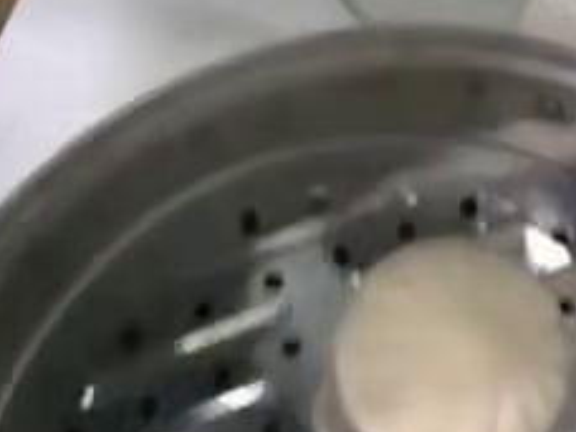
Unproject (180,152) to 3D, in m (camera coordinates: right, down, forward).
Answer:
(-0.029, -0.017, 0.248)

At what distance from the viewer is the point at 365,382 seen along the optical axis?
25.4 centimetres

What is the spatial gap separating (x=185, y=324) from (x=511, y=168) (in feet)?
0.403

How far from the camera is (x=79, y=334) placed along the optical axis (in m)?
0.279

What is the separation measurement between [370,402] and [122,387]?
0.080 metres

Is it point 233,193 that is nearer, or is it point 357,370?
point 357,370

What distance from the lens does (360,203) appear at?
291mm

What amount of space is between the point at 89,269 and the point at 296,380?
7.4 centimetres

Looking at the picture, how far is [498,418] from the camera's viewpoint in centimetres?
24.5

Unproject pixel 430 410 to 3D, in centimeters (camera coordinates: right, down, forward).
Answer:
(4.3, 5.9, 24.6)

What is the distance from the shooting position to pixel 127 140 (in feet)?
0.741

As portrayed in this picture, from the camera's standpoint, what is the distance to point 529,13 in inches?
10.56

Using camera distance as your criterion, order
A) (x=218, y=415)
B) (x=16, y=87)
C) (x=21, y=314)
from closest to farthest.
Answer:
(x=21, y=314)
(x=218, y=415)
(x=16, y=87)

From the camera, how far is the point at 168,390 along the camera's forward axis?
0.276 metres

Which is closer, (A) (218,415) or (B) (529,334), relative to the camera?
(B) (529,334)

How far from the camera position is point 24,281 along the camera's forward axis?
238mm

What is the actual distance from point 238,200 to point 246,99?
0.062 meters

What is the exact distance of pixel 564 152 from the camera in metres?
0.273

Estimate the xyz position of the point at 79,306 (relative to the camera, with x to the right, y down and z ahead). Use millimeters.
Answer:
(-65, 29, 279)

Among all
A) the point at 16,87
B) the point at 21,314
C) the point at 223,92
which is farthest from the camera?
the point at 16,87

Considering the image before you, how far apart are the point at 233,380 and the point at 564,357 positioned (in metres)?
0.107

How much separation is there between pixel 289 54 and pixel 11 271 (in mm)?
91

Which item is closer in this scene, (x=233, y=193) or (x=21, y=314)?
(x=21, y=314)
